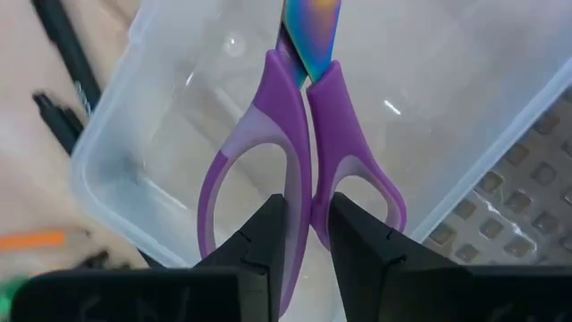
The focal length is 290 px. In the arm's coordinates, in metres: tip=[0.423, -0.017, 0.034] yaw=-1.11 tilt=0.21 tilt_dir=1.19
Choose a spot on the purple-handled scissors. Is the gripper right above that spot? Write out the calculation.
Purple-handled scissors: at (273, 123)
Where the gripper would land: (313, 211)
Gap right in the image ~ -0.012 m
Gap up in the image ~ 0.034 m
Image right, in the arm's axes = (cos(yaw), sin(yaw)) = (cos(-1.11), sin(-1.11)) = (0.445, -0.896)
Image up, in the arm's axes = (-sin(yaw), cos(yaw)) = (0.896, 0.445)
Move = gap right * image right + gap up * image up = -0.012 * (0.445, -0.896) + 0.034 * (0.896, 0.445) = (0.025, 0.026) m
Goal = tip + move = (0.423, -0.017) + (0.025, 0.026) = (0.448, 0.009) m
Length of the move = sqrt(0.025**2 + 0.026**2) = 0.036 m
Lined up (within 0.02 m)? 0.036 >= 0.02, so no
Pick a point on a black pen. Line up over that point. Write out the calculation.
Black pen: at (66, 45)
Where the gripper would land: (313, 211)
Gap right in the image ~ -0.125 m
Gap up in the image ~ 0.068 m
Image right, in the arm's axes = (cos(yaw), sin(yaw)) = (cos(-1.11), sin(-1.11)) = (0.445, -0.896)
Image up, in the arm's axes = (-sin(yaw), cos(yaw)) = (0.896, 0.445)
Move = gap right * image right + gap up * image up = -0.125 * (0.445, -0.896) + 0.068 * (0.896, 0.445) = (0.005, 0.142) m
Goal = tip + move = (0.423, -0.017) + (0.005, 0.142) = (0.428, 0.125) m
Length of the move = sqrt(0.005**2 + 0.142**2) = 0.142 m
Already lined up (within 0.02 m)? 0.142 >= 0.02, so no
